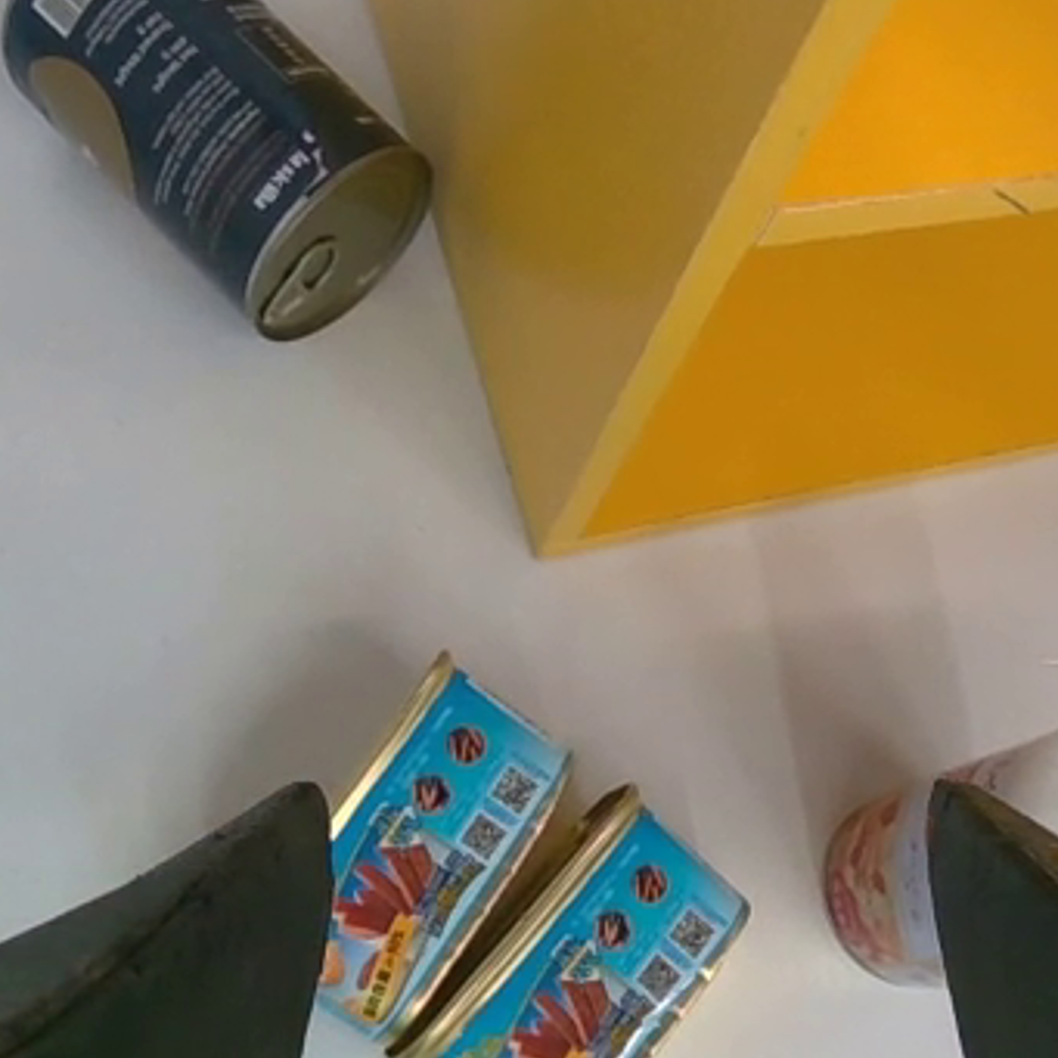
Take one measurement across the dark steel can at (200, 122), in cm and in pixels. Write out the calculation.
True size ≈ 6.6 cm
Edges: (130, 193), (290, 33)
Size in the image = √((290 − 130)² + (193 − 33)²) = 226 px
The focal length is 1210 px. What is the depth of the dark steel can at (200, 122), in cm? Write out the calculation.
Distance = focal length × true size / size in the image = 1210 × 6.6 / 226 = 35.3 cm
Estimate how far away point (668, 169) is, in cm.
24.1
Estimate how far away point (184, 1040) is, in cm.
10.0
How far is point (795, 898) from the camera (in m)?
0.397
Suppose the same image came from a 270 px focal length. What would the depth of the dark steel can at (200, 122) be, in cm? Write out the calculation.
Distance = focal length × true size / size in the image = 270 × 6.6 / 226 = 7.9 cm
